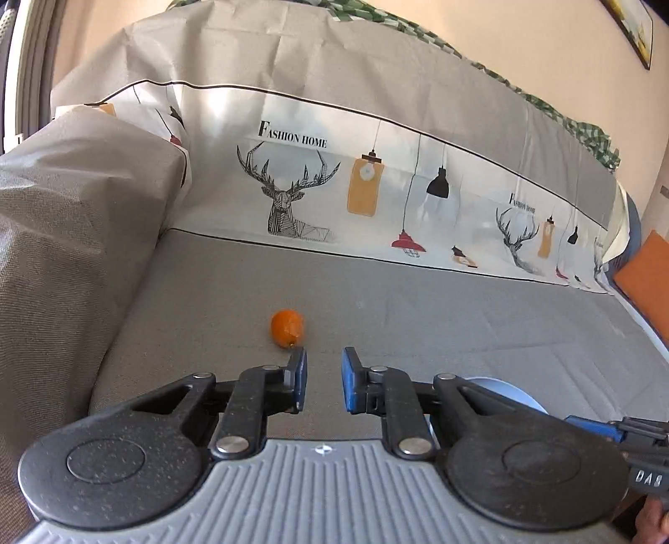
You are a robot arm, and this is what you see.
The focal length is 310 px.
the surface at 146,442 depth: 0.05 m
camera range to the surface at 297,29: 0.43 m
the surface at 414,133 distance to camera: 0.56 m
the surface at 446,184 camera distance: 0.62 m
